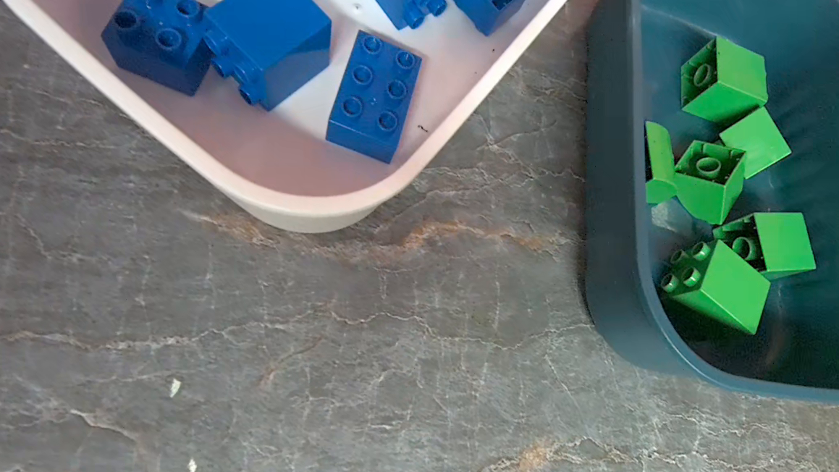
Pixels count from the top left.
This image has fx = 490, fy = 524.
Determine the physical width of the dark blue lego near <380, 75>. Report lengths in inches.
approx. 1.3 inches
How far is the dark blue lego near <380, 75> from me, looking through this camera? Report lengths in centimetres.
approx. 22.9 centimetres
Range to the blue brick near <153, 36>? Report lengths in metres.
approx. 0.197 metres
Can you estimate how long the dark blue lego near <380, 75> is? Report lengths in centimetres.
approx. 5.1 centimetres
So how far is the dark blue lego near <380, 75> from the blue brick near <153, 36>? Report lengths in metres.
approx. 0.091 metres
